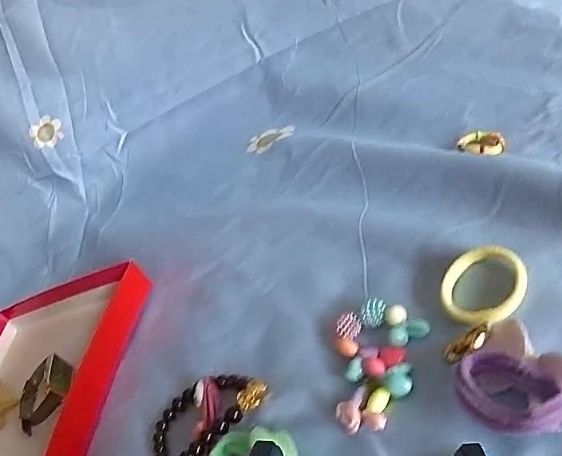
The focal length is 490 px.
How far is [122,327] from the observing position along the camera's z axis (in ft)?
1.076

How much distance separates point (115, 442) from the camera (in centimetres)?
25.6

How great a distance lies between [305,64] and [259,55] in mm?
61

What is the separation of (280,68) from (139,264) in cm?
23.2

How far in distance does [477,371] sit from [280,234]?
167 millimetres

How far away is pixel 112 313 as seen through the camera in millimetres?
324

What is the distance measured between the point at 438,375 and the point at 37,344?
36.6 cm

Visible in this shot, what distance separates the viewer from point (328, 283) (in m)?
0.257

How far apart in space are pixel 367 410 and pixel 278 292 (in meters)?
0.105

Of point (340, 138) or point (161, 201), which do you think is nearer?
point (340, 138)

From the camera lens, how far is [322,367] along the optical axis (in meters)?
0.220

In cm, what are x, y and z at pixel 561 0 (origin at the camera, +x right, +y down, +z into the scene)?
(22.6, -21.2, 34.4)

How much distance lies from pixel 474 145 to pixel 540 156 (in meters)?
0.040

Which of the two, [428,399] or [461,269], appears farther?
[461,269]

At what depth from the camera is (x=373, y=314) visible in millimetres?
218

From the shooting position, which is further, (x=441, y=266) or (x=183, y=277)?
(x=183, y=277)

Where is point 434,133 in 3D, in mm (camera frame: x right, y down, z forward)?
(102, -67, 320)

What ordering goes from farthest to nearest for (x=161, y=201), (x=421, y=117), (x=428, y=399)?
(x=161, y=201), (x=421, y=117), (x=428, y=399)

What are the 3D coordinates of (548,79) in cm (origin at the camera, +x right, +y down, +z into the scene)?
(18.7, -11.8, 31.1)

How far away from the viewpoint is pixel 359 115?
0.383 m

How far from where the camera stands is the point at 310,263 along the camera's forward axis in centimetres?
27.6

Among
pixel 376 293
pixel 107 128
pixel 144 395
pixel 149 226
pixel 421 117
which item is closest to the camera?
pixel 376 293

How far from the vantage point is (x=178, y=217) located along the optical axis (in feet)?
1.336
